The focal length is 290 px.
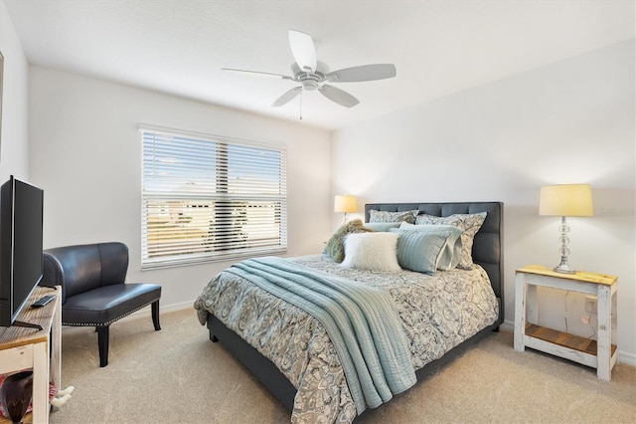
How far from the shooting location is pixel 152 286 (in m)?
2.83

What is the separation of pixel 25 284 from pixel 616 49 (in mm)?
4198

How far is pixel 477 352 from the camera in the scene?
96.6 inches

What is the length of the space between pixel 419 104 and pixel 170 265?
12.0 feet

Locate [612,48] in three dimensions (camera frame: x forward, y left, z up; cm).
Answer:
(235, -238, 132)

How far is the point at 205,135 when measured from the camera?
3691 millimetres

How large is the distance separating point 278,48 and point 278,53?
0.25 ft

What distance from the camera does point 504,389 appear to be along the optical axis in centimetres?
195

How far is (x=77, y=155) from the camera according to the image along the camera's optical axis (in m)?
2.94

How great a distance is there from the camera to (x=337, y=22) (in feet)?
6.79

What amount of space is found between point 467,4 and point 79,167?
3.67 metres

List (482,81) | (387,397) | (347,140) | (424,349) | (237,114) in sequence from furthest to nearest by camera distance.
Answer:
1. (347,140)
2. (237,114)
3. (482,81)
4. (424,349)
5. (387,397)

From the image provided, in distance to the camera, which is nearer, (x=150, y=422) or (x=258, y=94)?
(x=150, y=422)

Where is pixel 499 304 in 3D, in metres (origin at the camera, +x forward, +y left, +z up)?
(2.78, -1.73, -0.88)

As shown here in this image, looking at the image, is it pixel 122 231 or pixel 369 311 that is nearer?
pixel 369 311

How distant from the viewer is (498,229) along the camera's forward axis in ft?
9.30

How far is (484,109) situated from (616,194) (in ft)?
4.46

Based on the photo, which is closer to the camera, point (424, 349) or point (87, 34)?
point (424, 349)

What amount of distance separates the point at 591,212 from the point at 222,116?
12.8 ft

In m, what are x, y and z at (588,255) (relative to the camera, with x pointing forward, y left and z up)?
(2.46, -2.29, -0.37)

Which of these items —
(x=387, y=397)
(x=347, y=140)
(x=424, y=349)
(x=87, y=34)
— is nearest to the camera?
(x=387, y=397)

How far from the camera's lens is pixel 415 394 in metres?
1.90

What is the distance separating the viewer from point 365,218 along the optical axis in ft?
13.9
